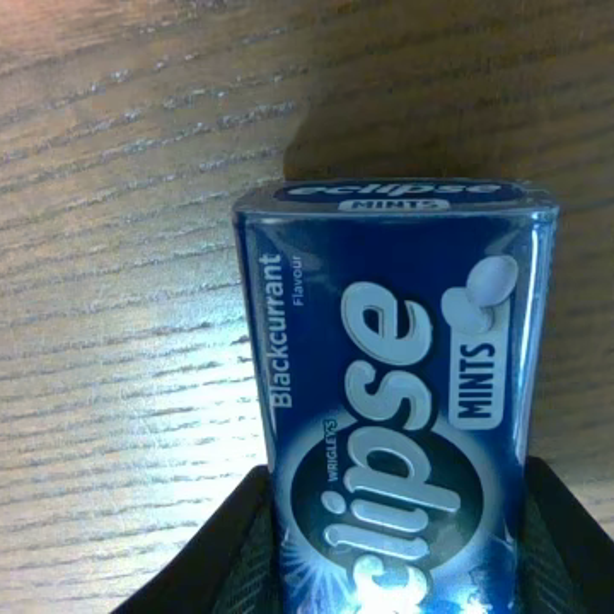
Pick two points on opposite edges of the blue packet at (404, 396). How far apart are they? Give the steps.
True span: about 3.4 cm
Edge pixels: (260, 396), (531, 396)
Span in the image = 531 - 260 = 271 px
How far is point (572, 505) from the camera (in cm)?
7.0
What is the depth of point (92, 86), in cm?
8.2
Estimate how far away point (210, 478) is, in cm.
10.5
